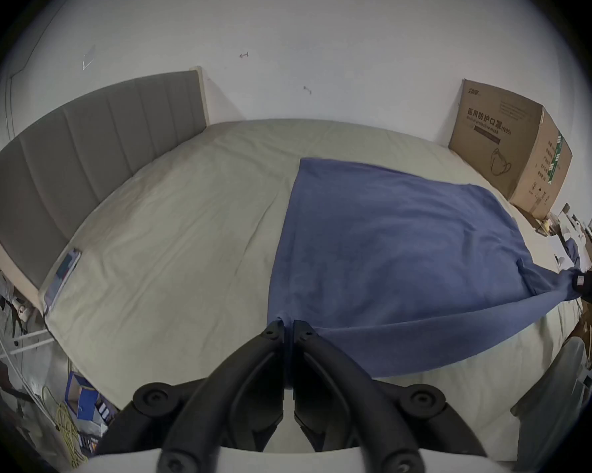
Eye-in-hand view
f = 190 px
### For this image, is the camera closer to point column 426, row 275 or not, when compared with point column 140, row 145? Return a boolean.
True

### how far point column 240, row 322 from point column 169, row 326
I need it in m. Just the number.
0.083

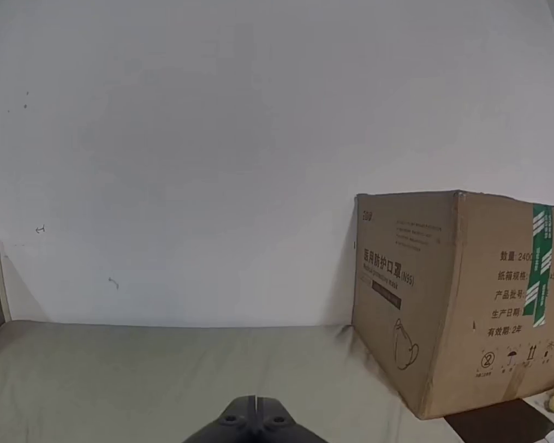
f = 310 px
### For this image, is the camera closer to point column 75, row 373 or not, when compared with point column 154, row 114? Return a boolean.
True

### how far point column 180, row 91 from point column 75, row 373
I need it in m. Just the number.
0.999

